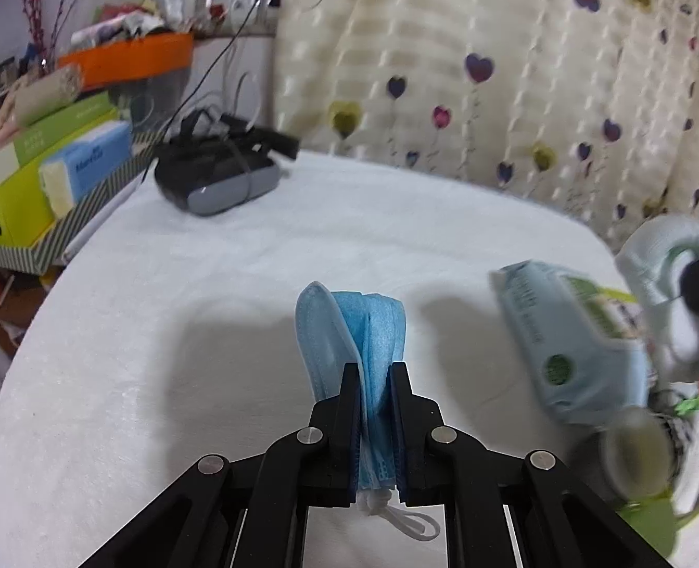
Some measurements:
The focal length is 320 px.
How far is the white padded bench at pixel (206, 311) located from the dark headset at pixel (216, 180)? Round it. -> 6 inches
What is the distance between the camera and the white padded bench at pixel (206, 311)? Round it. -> 9 inches
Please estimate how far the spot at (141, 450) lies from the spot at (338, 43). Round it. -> 23 inches
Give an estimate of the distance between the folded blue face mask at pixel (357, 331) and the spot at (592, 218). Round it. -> 38 inches
